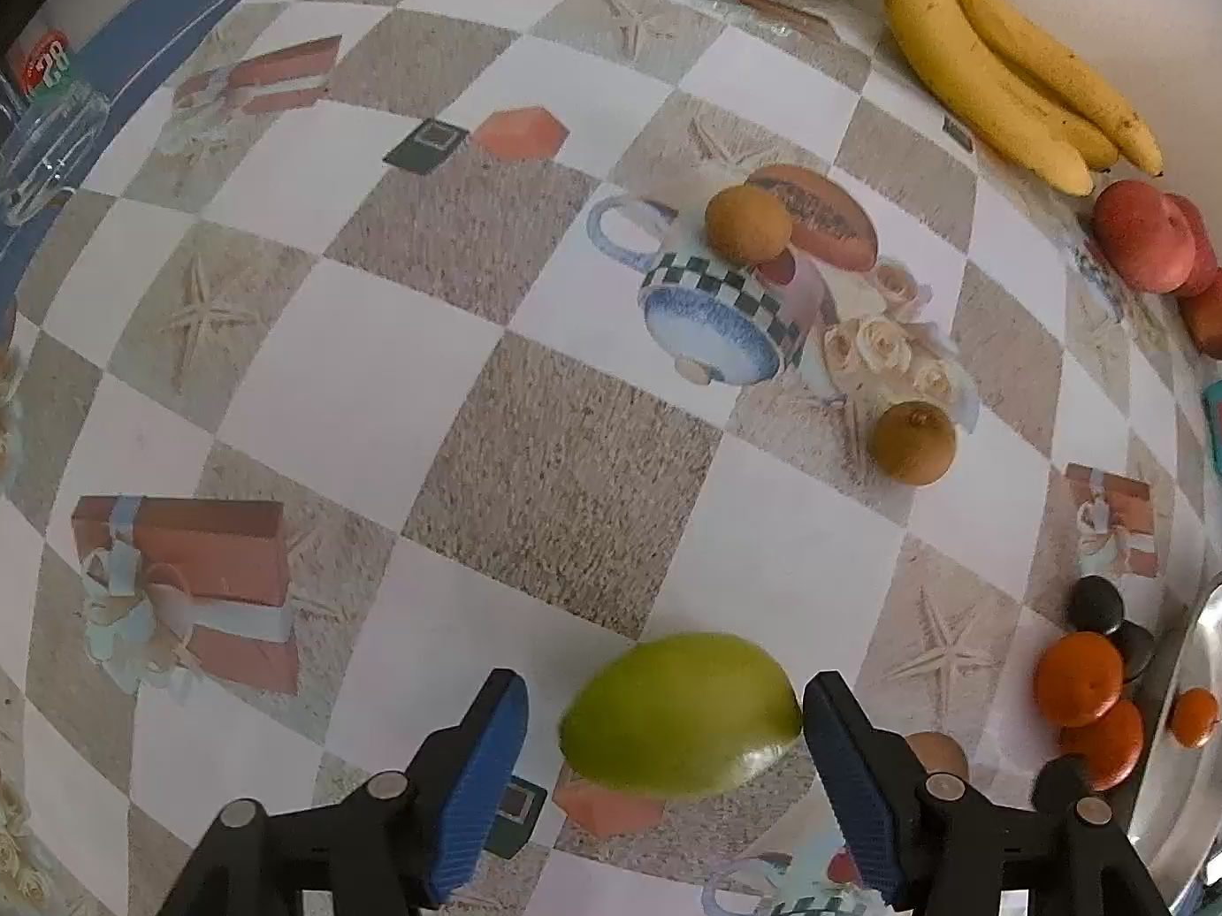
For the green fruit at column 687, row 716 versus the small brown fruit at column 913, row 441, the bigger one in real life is the green fruit.
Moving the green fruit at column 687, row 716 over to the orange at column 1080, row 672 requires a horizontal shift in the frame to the right.
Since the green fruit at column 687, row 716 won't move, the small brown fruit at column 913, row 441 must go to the left in the image to meet it.
